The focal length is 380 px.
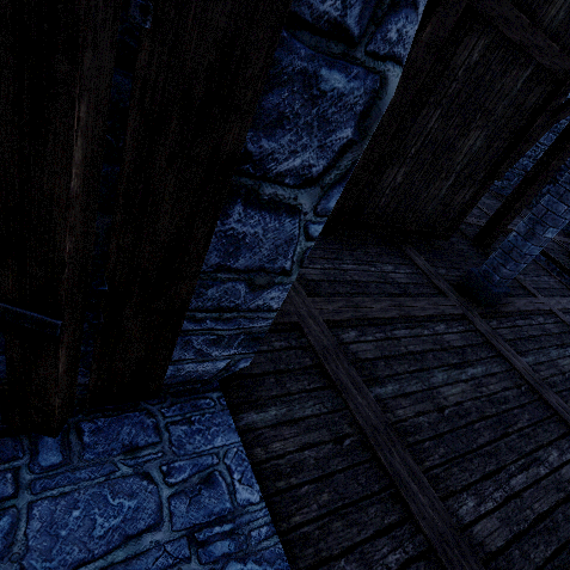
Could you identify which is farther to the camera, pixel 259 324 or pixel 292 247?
pixel 259 324

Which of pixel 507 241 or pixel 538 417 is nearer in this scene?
pixel 538 417

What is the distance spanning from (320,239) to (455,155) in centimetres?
246

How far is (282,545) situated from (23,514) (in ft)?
4.44

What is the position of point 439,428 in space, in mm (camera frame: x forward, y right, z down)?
(3424, 1428, 1335)

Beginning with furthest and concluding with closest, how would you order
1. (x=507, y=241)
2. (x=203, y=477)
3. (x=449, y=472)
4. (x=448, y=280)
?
(x=448, y=280)
(x=507, y=241)
(x=449, y=472)
(x=203, y=477)

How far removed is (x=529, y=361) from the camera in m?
5.21

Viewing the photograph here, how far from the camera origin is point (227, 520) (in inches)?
81.9

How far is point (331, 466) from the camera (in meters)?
2.67

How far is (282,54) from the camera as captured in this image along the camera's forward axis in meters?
1.40

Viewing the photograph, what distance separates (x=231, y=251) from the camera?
75.5 inches

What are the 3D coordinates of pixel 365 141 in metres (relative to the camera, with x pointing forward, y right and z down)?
(1.84, 0.38, -0.66)

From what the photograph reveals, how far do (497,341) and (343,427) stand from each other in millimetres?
3350

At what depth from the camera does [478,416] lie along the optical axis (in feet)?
12.5

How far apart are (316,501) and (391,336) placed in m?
2.28

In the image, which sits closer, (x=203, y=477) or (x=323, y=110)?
(x=323, y=110)

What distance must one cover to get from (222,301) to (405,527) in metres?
2.01

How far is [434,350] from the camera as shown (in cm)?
443

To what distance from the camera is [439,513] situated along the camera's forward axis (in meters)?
2.67

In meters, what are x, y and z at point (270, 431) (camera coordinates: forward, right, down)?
(2.69, -0.10, 1.07)

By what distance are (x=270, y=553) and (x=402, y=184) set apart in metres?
5.13

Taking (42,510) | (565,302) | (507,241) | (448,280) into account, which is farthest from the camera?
(565,302)

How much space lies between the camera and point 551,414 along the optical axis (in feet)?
14.4
